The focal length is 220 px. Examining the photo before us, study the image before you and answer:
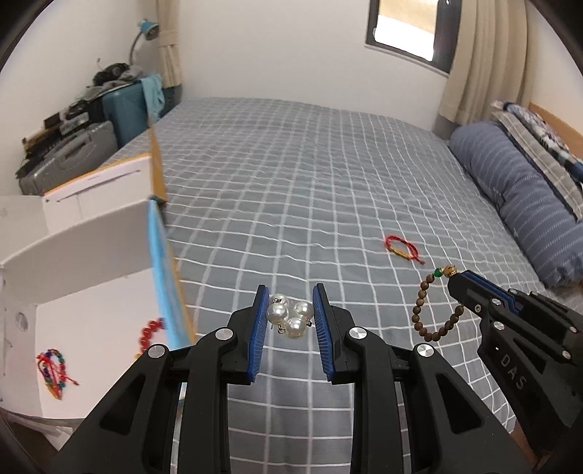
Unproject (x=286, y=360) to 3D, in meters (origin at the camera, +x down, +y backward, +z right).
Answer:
(0.144, -0.239, -0.003)

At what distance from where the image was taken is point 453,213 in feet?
1.742

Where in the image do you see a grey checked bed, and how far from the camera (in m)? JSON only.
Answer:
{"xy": [292, 175], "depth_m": 0.563}

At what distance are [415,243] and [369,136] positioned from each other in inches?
24.56

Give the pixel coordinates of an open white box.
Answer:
(91, 292)

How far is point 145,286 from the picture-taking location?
28.0 cm

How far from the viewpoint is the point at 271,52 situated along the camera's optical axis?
2.716 ft

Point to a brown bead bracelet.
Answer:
(434, 306)

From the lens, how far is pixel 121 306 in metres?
0.249

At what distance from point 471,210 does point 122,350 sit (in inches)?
37.05

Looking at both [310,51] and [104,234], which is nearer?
[104,234]

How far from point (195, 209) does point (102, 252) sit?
0.218 m

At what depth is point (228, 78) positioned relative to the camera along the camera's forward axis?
936 mm

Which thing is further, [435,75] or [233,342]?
[435,75]

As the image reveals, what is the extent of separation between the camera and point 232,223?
1.313 ft

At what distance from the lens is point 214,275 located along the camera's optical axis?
0.311 meters

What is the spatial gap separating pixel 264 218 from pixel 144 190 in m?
0.282

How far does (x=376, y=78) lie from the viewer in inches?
33.86

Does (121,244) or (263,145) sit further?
(263,145)

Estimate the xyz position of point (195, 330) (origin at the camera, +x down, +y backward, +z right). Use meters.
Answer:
(0.114, -0.248, -0.119)
